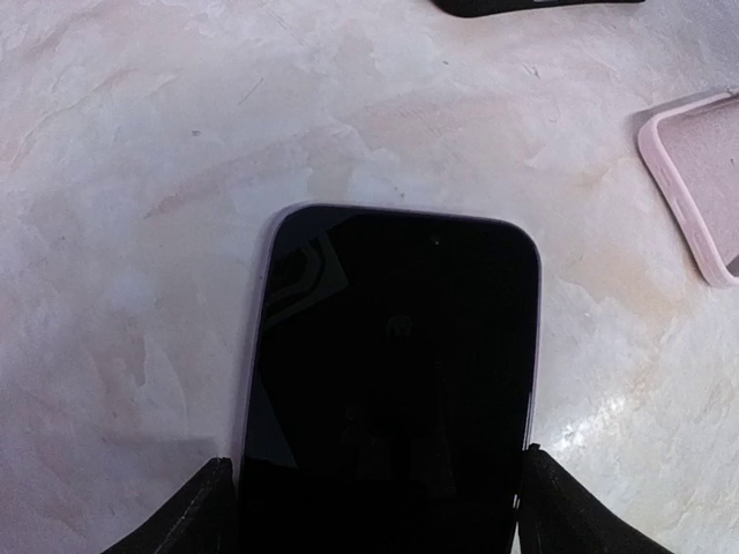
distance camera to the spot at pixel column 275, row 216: 11.4cm
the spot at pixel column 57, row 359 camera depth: 9.9cm
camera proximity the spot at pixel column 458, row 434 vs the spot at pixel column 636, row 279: The spot at pixel column 458, row 434
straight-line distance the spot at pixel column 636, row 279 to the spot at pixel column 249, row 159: 13.5cm
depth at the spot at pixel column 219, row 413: 10.2cm
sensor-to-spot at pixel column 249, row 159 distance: 11.7cm
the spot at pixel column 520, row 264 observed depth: 10.2cm
